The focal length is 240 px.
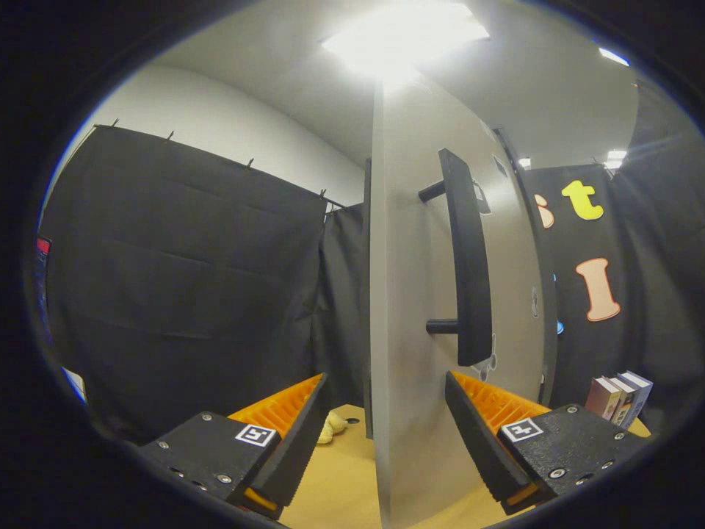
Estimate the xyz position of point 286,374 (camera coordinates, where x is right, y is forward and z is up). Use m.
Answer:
(-0.358, 1.073, -0.625)

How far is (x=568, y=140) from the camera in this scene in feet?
5.083

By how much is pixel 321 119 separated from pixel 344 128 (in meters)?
0.303

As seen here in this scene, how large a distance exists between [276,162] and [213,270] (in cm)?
125.0

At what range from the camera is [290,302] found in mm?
1252

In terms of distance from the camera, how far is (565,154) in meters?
1.762

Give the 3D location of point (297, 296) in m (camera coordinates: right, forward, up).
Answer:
(-0.309, 1.294, -0.197)

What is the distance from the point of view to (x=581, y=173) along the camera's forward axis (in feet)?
2.563

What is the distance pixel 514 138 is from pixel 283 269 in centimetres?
280.0

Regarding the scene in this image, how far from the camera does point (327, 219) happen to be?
1.647m

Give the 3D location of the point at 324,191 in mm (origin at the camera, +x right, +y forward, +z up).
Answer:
(-216, 1697, 614)

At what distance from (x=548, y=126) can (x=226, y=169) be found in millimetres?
3046

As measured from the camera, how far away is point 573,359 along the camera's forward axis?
0.606 meters

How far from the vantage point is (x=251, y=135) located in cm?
158.3

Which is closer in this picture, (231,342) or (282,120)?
(231,342)

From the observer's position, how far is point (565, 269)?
766mm

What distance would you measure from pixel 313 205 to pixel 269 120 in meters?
1.223

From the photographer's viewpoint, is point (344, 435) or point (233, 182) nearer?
point (344, 435)

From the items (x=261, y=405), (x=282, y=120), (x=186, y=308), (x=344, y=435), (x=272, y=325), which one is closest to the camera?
(x=261, y=405)

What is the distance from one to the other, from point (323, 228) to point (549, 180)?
1463 millimetres

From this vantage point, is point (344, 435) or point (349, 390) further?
point (349, 390)

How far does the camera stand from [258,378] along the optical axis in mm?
970

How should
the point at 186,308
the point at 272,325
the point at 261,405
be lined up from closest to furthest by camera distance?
the point at 261,405
the point at 186,308
the point at 272,325
